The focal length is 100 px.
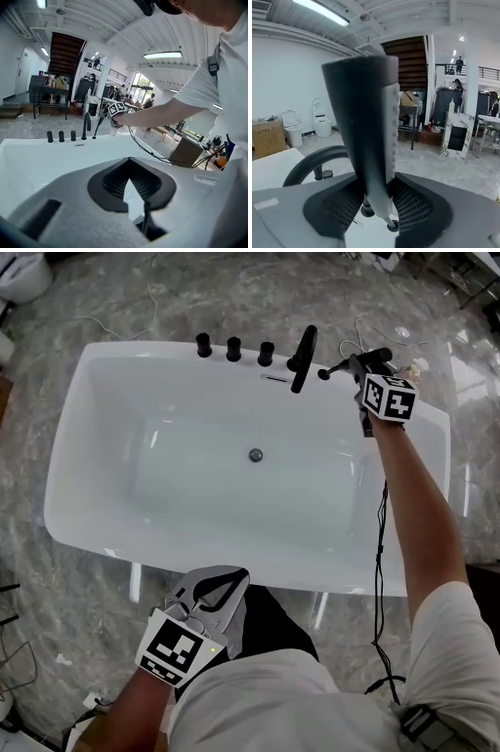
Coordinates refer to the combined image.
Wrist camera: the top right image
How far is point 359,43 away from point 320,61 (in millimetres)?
1365

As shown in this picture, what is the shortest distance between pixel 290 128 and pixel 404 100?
267.3cm

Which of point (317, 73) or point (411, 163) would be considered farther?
point (317, 73)

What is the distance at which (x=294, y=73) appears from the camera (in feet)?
6.69

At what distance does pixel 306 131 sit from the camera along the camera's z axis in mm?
2604

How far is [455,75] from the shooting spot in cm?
574.6

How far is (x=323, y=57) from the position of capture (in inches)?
102.61

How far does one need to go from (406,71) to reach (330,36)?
280.7 centimetres

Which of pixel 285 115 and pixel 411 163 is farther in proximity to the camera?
pixel 285 115

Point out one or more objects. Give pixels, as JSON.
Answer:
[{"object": "dark handle", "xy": [364, 117]}]

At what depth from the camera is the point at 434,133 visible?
6.948 feet

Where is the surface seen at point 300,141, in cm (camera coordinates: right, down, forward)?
(-169.5, 39.0, 199.4)

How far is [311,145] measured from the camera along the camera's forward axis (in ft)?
6.85

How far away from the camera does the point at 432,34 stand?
1835 mm

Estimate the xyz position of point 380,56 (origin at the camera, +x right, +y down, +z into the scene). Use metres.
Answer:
(0.002, -0.029, 0.040)

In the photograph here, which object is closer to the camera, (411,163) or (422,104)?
(411,163)

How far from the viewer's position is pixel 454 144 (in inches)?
60.06

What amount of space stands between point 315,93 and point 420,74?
11.848 feet
